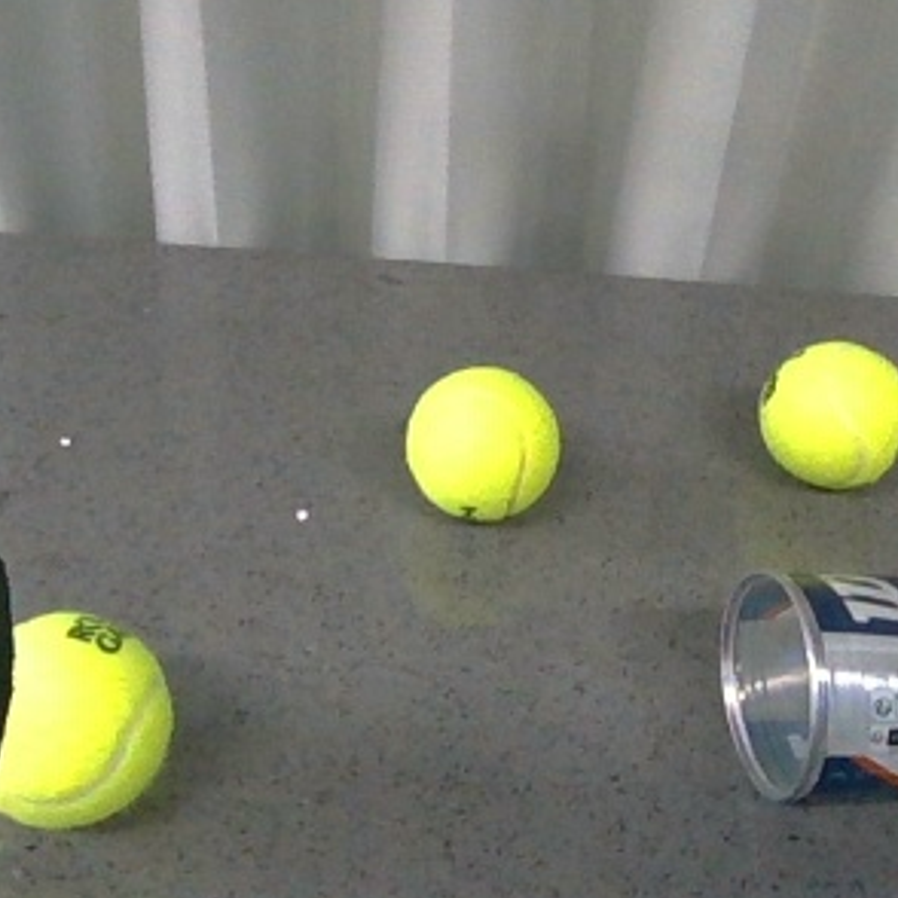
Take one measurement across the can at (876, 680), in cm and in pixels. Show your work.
Actual span ≈ 7.0 cm
Edge pixels: (874, 578), (879, 795)
Apparent span = √((879 - 874)² + (795 - 578)²) = 217 px
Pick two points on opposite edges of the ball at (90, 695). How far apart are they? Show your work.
Actual span ≈ 6.2 cm
Edge pixels: (72, 827), (101, 621)
Apparent span = √((101 - 72)² + (827 - 621)²) = 208 px
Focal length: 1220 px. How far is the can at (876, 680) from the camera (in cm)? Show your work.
Distance = focal length × actual span / apparent span = 1220 × 7.0 / 217 = 39.4 cm
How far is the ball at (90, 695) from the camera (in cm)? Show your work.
Distance = focal length × actual span / apparent span = 1220 × 6.2 / 208 = 36.4 cm
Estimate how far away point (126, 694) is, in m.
0.378
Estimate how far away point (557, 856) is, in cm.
39.7
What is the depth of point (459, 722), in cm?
44.3
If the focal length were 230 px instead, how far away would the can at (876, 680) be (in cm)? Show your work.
Distance = focal length × actual span / apparent span = 230 × 7.0 / 217 = 7.4 cm
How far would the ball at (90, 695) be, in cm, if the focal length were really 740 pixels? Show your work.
Distance = focal length × actual span / apparent span = 740 × 6.2 / 208 = 22.1 cm
